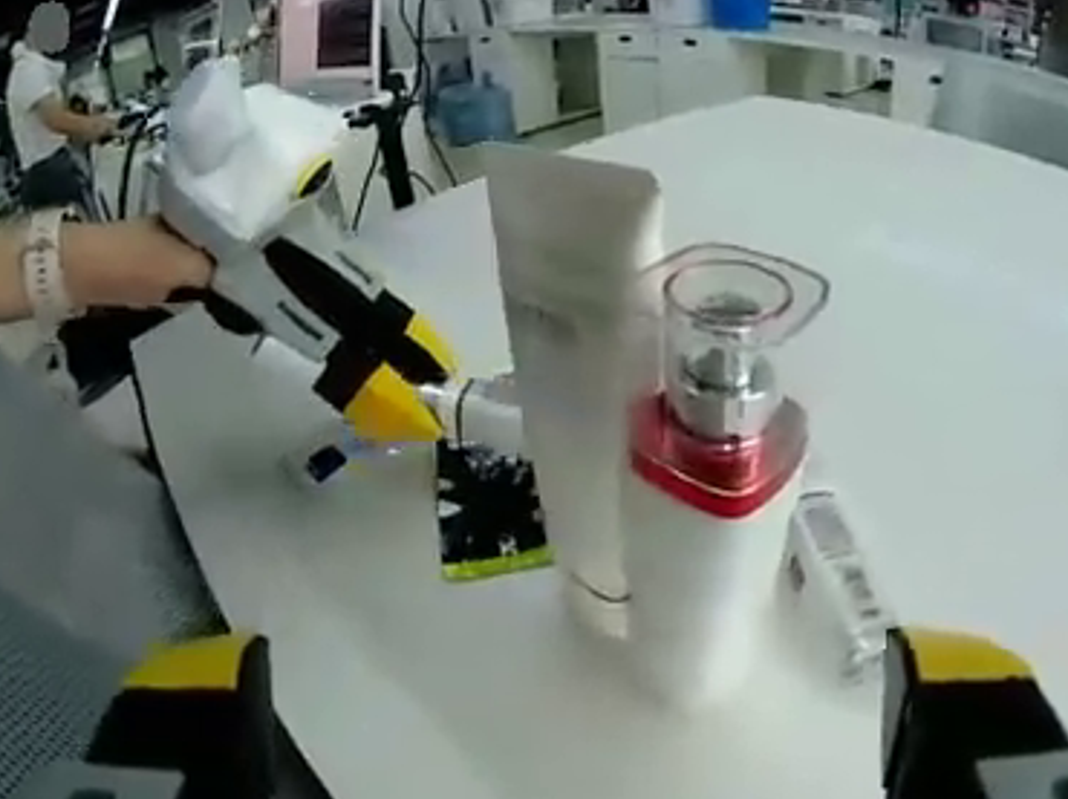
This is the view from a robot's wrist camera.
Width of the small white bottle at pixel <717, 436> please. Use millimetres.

42 mm

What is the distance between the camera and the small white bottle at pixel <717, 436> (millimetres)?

133 mm

